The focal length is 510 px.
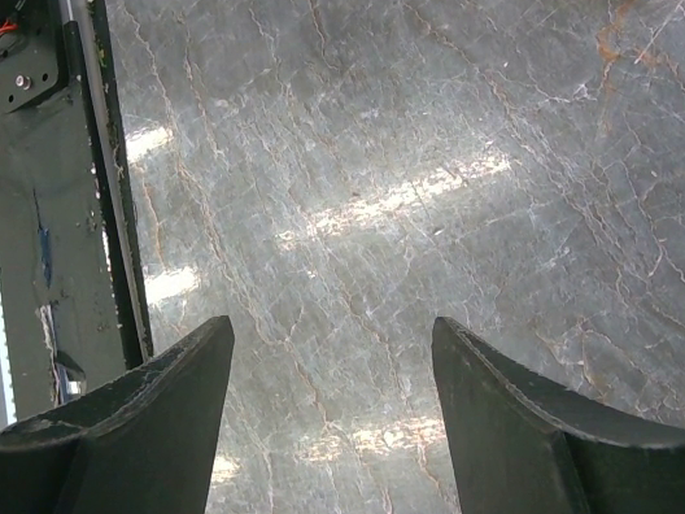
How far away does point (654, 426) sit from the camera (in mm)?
74

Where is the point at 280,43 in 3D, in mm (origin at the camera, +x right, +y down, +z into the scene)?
(-37, -130, 308)

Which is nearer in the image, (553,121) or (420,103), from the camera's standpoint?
(553,121)

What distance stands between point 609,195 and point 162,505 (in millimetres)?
221

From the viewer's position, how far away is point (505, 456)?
3.43 inches

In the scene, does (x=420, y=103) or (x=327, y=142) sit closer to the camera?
(x=420, y=103)

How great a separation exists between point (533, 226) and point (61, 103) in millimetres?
349

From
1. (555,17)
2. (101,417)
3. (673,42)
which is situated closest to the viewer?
(101,417)

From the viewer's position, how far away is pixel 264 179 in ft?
1.003

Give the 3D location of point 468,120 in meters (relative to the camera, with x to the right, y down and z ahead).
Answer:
(0.064, -0.070, 0.259)

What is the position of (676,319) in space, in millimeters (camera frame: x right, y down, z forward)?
(143, 27, 217)

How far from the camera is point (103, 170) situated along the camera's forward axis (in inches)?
14.36

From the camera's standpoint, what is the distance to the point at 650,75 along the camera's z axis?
22.8cm

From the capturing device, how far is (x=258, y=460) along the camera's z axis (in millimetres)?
293

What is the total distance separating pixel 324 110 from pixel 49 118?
0.764 ft

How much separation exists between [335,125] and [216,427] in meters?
0.201

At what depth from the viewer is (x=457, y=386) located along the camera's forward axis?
12.0 cm

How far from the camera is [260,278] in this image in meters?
0.302

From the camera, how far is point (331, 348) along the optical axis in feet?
0.918

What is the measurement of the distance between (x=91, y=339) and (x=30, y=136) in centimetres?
17.0

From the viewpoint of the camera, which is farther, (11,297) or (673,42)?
(11,297)

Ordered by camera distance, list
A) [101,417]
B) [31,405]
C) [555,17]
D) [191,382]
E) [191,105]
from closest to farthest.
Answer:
[101,417] → [191,382] → [555,17] → [191,105] → [31,405]

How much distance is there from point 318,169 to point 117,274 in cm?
16.6
